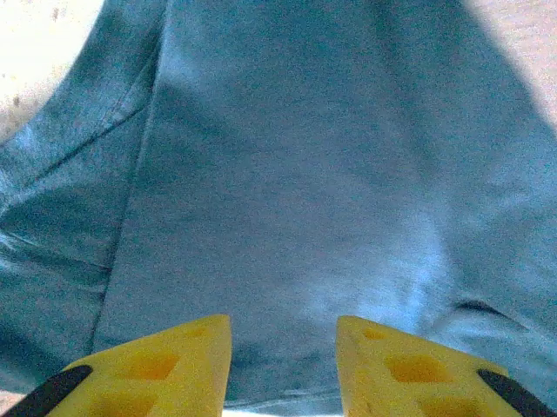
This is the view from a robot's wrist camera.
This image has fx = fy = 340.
(1) How far back from the lens is point [213, 170]?
Solution: 13.9 centimeters
(2) Say whether point [128, 200] sits closer to the lens than point [490, 148] does. Yes or no?
Solution: Yes
(3) What depth would a depth sensor at the camera report for point [293, 120]?
Solution: 14.3 centimeters
(4) What's the camera depth reading for point [222, 138]?
Solution: 13.4 centimeters
